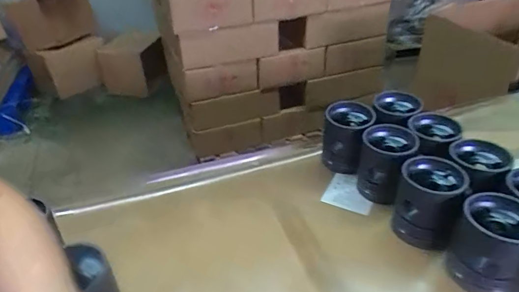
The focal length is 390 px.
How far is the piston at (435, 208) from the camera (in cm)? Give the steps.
Edge pixels: (440, 157), (420, 248)
Actual span ≈ 14.6 cm
Span in pixels = √((440 − 420)² + (248 − 157)²) = 93 px
Distance from the camera = focal length × actual span ÷ span in pixels = 390 × 14.6 ÷ 93 = 61.2 cm
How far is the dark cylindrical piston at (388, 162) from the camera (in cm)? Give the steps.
Edge pixels: (387, 123), (387, 204)
Actual span ≈ 14.6 cm
Span in pixels = 204 − 123 = 81 px
Distance from the camera = focal length × actual span ÷ span in pixels = 390 × 14.6 ÷ 81 = 70.3 cm
